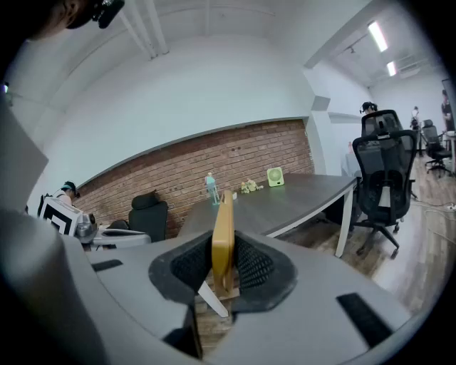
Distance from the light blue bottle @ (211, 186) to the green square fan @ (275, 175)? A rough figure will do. 58 centimeters
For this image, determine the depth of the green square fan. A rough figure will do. 93 centimeters
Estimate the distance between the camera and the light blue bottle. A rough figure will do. 87 centimeters
